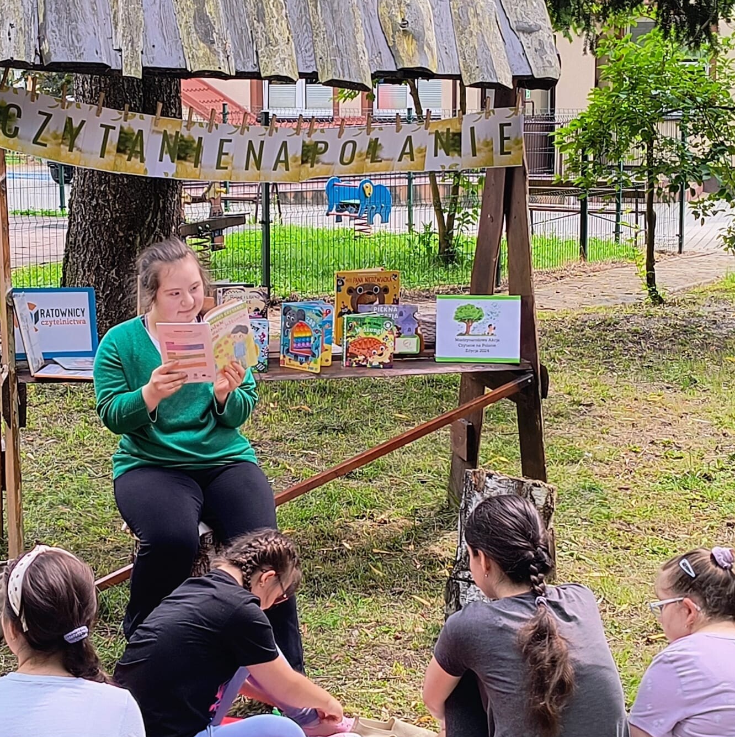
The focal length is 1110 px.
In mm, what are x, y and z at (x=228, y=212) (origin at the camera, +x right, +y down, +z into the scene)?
(-1819, -2043, 14442)

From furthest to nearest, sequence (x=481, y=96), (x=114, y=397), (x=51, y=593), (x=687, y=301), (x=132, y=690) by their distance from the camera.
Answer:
(x=687, y=301), (x=481, y=96), (x=114, y=397), (x=132, y=690), (x=51, y=593)

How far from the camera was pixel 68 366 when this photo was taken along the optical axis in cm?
447

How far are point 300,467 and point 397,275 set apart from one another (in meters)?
1.80

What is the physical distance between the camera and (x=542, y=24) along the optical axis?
187 inches

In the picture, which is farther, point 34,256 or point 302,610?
point 34,256

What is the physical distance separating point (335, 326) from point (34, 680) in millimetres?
2738

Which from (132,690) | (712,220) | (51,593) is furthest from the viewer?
(712,220)

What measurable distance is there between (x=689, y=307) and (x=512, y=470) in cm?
538

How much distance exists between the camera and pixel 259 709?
12.8 ft

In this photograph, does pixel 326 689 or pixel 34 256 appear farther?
pixel 34 256

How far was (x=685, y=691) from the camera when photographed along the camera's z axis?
8.83 feet

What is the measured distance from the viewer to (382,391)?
813 centimetres

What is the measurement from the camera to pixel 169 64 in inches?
162

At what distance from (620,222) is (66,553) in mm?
11176

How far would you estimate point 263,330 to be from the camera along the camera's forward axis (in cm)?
478

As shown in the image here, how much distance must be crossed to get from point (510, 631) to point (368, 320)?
89.7 inches

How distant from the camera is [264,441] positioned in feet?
23.0

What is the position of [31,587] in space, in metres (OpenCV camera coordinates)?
(-0.75, 0.49, 2.47)

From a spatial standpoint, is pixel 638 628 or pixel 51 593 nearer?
pixel 51 593

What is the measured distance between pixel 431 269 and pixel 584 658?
32.0 ft

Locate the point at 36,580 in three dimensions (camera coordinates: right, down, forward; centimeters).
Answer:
(-74, 47, 248)

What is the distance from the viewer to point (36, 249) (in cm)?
1311
